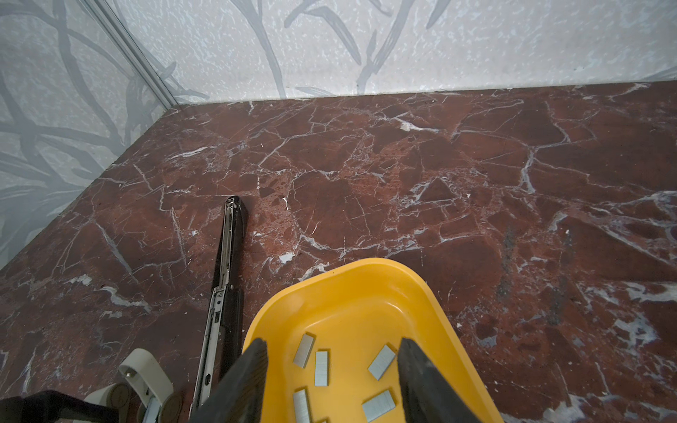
- sideways and up-down end effector shift to the staple strips: left 0.02 m, down 0.14 m
- the yellow tray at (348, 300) horizontal side vs hand: right
- fingertips to the yellow tray along approach axis: 0.13 m
- remaining fingertip advance to the staple strips: 0.10 m
